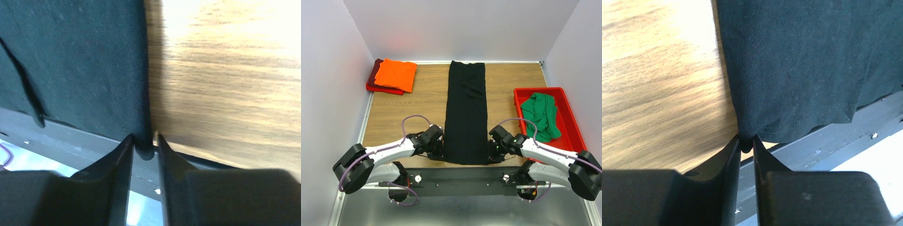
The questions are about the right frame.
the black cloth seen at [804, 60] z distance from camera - 127 millimetres
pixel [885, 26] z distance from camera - 146 millimetres
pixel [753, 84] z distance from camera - 117 millimetres
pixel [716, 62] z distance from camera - 103 millimetres
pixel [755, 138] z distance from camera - 134 millimetres
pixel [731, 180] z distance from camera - 92 millimetres
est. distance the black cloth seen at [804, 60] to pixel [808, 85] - 22 millimetres
